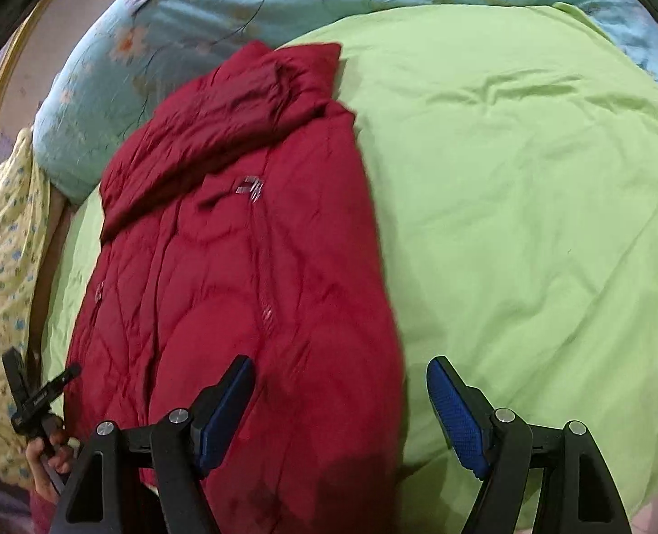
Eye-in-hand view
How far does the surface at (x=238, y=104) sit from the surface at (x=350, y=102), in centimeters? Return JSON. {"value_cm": 13.6}
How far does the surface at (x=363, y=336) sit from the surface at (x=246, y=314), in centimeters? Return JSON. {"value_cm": 8.2}
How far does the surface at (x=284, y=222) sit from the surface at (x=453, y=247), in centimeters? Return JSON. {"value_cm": 12.2}
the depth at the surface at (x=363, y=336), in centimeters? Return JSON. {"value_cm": 14.9}
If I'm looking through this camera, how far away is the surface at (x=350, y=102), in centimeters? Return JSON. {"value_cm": 29.3}
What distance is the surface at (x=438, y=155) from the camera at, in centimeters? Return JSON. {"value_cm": 21.0}
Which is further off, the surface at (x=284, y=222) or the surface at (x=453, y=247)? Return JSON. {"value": "surface at (x=284, y=222)"}
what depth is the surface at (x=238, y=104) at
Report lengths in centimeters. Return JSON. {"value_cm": 29.0}
